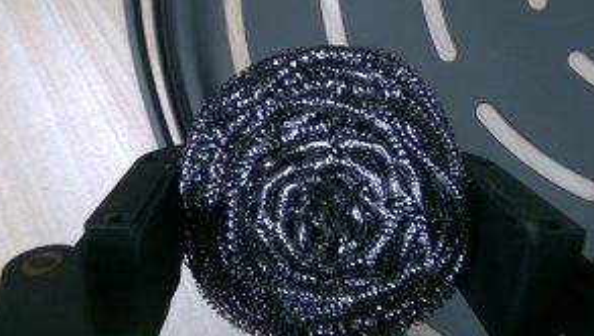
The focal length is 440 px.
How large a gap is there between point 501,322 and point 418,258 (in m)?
0.02

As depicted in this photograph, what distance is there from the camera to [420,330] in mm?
179

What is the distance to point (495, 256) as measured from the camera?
3.11 inches

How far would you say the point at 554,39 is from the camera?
178 millimetres

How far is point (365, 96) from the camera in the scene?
0.07 metres

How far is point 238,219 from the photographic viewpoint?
7.8cm

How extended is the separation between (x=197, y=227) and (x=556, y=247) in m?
0.06

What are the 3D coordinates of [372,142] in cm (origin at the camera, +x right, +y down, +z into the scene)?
(1.3, -0.4, 7.5)

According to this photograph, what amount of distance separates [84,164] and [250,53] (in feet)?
0.28

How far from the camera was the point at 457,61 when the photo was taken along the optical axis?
179 mm

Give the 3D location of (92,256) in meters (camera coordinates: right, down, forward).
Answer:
(-0.031, 0.013, 0.066)

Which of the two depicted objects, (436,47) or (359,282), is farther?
(436,47)

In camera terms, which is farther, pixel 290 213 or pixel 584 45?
pixel 584 45

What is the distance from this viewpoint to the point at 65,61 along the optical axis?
0.599 feet

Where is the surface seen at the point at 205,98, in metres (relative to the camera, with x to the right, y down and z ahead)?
(-0.038, -0.029, 0.179)

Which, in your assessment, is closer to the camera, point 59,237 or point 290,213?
point 290,213

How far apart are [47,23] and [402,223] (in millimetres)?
180

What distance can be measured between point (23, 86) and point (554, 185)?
224 millimetres

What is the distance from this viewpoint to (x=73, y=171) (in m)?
0.18

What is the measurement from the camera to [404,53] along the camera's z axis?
17.9 centimetres
